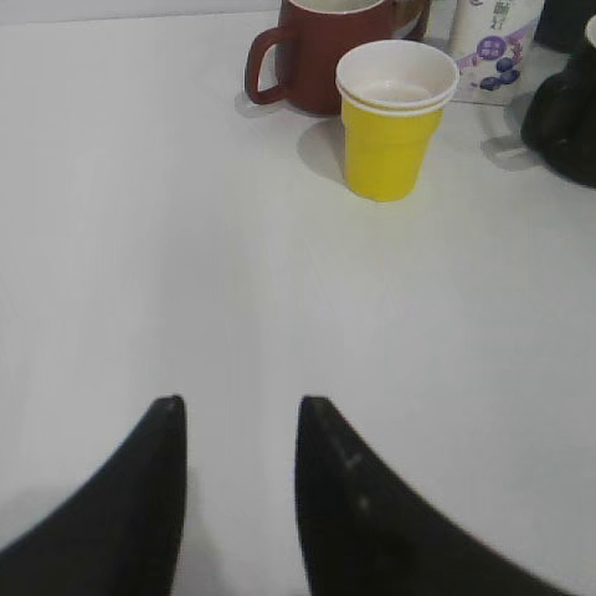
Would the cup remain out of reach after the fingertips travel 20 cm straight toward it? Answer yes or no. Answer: Yes
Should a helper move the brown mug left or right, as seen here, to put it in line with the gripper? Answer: left
